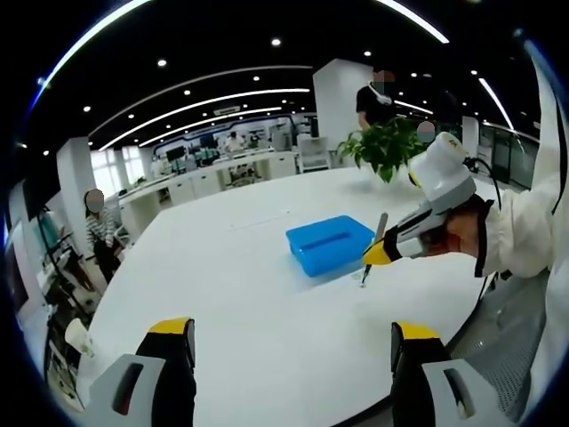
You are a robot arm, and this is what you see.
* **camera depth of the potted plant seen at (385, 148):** 0.581 metres
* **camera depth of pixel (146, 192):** 2.253 metres
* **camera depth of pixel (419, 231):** 0.180 metres
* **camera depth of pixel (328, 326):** 0.259 metres
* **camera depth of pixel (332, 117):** 3.007 metres
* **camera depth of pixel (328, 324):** 0.262 metres
